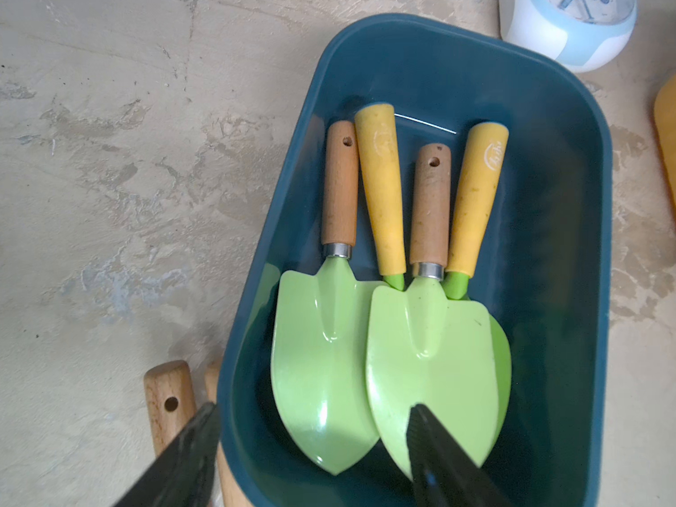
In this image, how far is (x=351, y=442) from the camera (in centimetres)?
15.1

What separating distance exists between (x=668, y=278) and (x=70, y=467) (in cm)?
40.2

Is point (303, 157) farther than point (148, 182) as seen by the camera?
No

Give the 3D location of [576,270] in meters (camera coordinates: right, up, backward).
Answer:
(0.122, -0.008, -0.162)

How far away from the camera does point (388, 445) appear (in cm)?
14.5

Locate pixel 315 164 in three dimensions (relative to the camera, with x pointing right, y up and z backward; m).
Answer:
(-0.015, 0.055, -0.195)

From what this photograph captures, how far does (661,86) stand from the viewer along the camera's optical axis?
0.268 m

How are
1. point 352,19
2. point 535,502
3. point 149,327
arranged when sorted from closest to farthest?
point 535,502 < point 149,327 < point 352,19

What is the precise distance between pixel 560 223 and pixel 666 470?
0.160 m

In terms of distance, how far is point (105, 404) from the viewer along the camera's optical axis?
169 mm

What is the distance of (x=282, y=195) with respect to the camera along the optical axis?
138 millimetres

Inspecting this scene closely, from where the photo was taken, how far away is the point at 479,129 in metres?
0.208

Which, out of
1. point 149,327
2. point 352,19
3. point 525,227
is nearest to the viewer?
point 149,327

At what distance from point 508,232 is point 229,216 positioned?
191 mm

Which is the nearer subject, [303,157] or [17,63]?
[303,157]

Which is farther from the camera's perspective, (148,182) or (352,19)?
(352,19)

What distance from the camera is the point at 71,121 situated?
0.202 meters

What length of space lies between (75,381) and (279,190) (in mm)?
165

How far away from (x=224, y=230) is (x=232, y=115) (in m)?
0.083

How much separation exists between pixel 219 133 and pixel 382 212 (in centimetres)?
13.1

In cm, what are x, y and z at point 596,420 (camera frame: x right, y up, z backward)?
(10.9, -6.6, -13.4)

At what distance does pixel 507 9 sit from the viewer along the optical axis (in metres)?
0.242

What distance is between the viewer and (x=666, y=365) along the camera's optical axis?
0.700 ft
